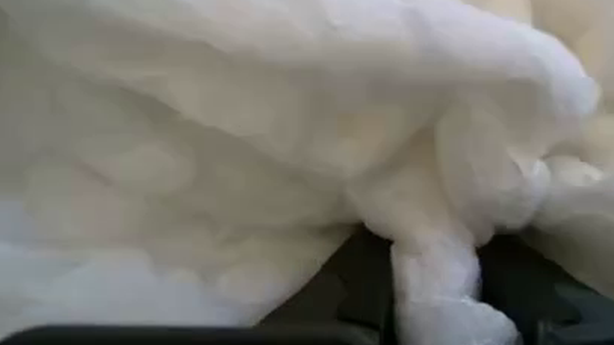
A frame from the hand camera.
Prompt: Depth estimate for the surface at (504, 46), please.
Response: 9 cm.

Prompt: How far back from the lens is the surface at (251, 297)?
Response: 11 cm.

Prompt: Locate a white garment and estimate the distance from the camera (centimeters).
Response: (434, 270), 8 cm

